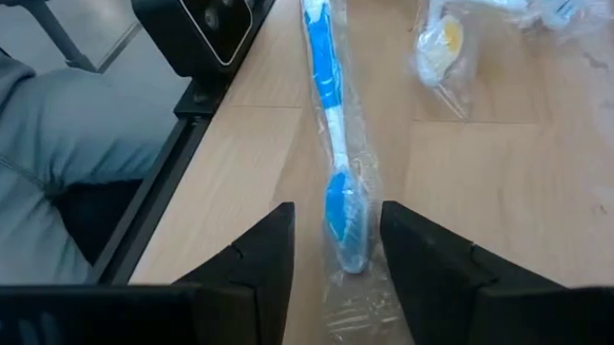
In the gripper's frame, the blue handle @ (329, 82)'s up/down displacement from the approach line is 33 millimetres up.
